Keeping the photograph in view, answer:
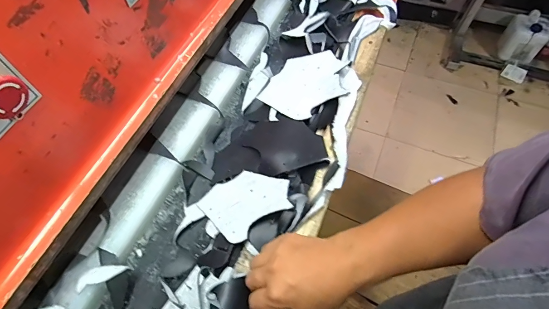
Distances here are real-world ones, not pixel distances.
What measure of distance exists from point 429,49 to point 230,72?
177.2cm

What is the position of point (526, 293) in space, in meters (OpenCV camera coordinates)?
(0.151, 0.083, 0.212)

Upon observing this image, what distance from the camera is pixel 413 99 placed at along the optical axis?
1785mm

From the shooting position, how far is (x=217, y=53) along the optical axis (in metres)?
0.611

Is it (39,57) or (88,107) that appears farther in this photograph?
(88,107)

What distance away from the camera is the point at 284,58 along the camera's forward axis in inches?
25.45

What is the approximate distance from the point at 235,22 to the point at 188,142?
28.3cm

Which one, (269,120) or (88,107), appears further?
(269,120)

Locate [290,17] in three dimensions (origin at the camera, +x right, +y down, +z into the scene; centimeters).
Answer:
(3.5, -30.0, 71.0)

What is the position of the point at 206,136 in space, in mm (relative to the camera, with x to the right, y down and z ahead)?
(-112, -31, 548)

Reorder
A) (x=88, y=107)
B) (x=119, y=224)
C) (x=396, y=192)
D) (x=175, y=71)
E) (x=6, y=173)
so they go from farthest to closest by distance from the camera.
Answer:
(x=396, y=192), (x=175, y=71), (x=119, y=224), (x=88, y=107), (x=6, y=173)

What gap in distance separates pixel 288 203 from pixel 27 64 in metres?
0.325

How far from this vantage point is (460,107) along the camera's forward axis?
174.5 centimetres

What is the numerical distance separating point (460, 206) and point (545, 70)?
6.363ft

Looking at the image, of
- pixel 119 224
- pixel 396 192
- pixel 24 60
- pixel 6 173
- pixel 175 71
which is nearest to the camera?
pixel 24 60

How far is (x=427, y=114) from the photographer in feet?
5.746

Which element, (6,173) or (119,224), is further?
(119,224)

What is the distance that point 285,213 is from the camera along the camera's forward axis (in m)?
0.443

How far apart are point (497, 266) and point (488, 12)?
2.030 meters

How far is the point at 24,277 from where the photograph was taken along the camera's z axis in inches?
14.87

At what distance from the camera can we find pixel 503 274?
23.2 centimetres

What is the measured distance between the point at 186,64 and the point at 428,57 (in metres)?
1.837

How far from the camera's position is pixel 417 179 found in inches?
62.64
